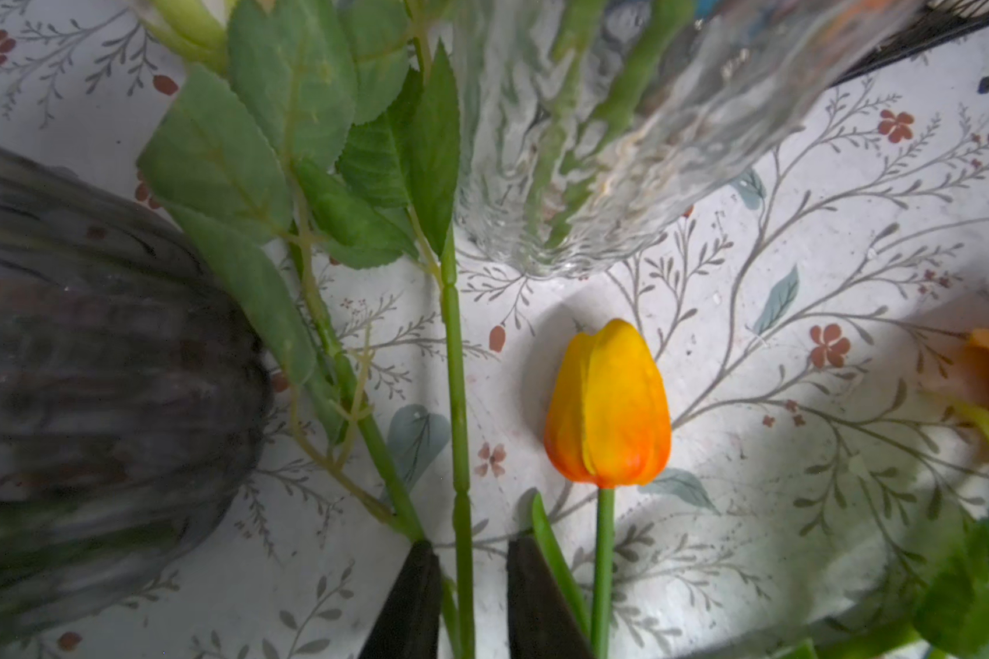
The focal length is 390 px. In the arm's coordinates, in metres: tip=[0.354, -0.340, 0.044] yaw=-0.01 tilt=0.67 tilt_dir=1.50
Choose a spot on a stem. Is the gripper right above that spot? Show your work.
Stem: at (603, 557)
Where the gripper would land: (465, 528)
Gap right in the image ≈ 0.041 m
Gap up in the image ≈ -0.007 m
Image right, in the arm's axes = (cos(yaw), sin(yaw)) = (cos(-0.01), sin(-0.01)) = (1.000, -0.010)
Image up, in the arm's axes = (-sin(yaw), cos(yaw)) = (0.010, 1.000)
Move = gap right × image right + gap up × image up = 0.041 × (1.000, -0.010) + (-0.007) × (0.010, 1.000) = (0.041, -0.007) m
Goal = tip + move = (0.354, -0.340) + (0.041, -0.007) = (0.395, -0.347) m
Length of the move = √(0.041² + (-0.007)²) = 0.042 m
Lined up (within 0.02 m)? 0.042 ≥ 0.02, so no
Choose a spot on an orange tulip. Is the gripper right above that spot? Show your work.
Orange tulip: at (606, 437)
Where the gripper would land: (465, 528)
Gap right in the image ≈ 0.037 m
Gap up in the image ≈ 0.026 m
Image right, in the arm's axes = (cos(yaw), sin(yaw)) = (cos(-0.01), sin(-0.01)) = (1.000, -0.010)
Image up, in the arm's axes = (-sin(yaw), cos(yaw)) = (0.010, 1.000)
Move = gap right × image right + gap up × image up = 0.037 × (1.000, -0.010) + 0.026 × (0.010, 1.000) = (0.037, 0.026) m
Goal = tip + move = (0.354, -0.340) + (0.037, 0.026) = (0.391, -0.314) m
Length of the move = √(0.037² + 0.026²) = 0.045 m
Lined up (within 0.02 m)? 0.045 ≥ 0.02, so no
